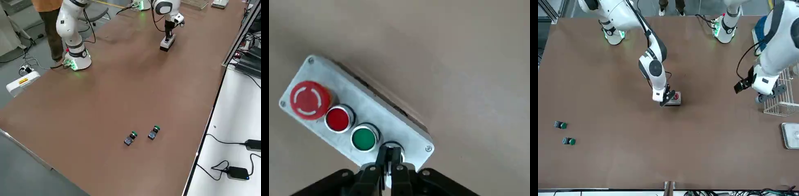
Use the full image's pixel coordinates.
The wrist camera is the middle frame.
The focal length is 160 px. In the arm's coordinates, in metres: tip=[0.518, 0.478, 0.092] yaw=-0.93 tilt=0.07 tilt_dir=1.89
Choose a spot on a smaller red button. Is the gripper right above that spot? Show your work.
Smaller red button: at (338, 119)
Going straight down, the gripper lands at: (398, 130)
Gap right in the image ≈ -0.053 m
Gap up in the image ≈ 0.034 m
Image right, in the arm's axes = (cos(yaw), sin(yaw)) = (cos(-0.93), sin(-0.93)) = (0.598, -0.802)
Image up, in the arm's axes = (-sin(yaw), cos(yaw)) = (0.802, 0.598)
Move = gap right · image right + gap up · image up = -0.053 · (0.598, -0.802) + 0.034 · (0.802, 0.598) = (-0.004, 0.063) m
Target = tip + move = (0.518, 0.478) + (-0.004, 0.063) = (0.514, 0.541) m
Distance to move = √((-0.004)² + 0.063²) = 0.063 m
Lined up (within 0.02 m)? 0.063 ≥ 0.02, so no
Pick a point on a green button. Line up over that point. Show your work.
Green button: at (364, 138)
Going straight down, the gripper lands at: (398, 130)
Gap right in the image ≈ -0.027 m
Gap up in the image ≈ 0.016 m, ignoring height (the point only appears below the landing spot because of the viewpoint)
Image right, in the arm's axes = (cos(yaw), sin(yaw)) = (cos(-0.93), sin(-0.93)) = (0.598, -0.802)
Image up, in the arm's axes = (-sin(yaw), cos(yaw)) = (0.802, 0.598)
Move = gap right · image right + gap up · image up = -0.027 · (0.598, -0.802) + 0.016 · (0.802, 0.598) = (-0.003, 0.031) m
Target = tip + move = (0.518, 0.478) + (-0.003, 0.031) = (0.515, 0.509) m
Distance to move = √((-0.003)² + 0.031²) = 0.031 m
Lined up to begin with (within 0.02 m)? 0.031 ≥ 0.02, so no
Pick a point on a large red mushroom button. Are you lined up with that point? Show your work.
Large red mushroom button: at (307, 100)
Going straight down, the gripper lands at: (398, 130)
Gap right in the image ≈ -0.078 m
Gap up in the image ≈ 0.054 m
Image right, in the arm's axes = (cos(yaw), sin(yaw)) = (cos(-0.93), sin(-0.93)) = (0.598, -0.802)
Image up, in the arm's axes = (-sin(yaw), cos(yaw)) = (0.802, 0.598)
Move = gap right · image right + gap up · image up = -0.078 · (0.598, -0.802) + 0.054 · (0.802, 0.598) = (-0.003, 0.095) m
Target = tip + move = (0.518, 0.478) + (-0.003, 0.095) = (0.515, 0.573) m
Distance to move = √((-0.003)² + 0.095²) = 0.095 m
Lined up (within 0.02 m)? 0.095 ≥ 0.02, so no
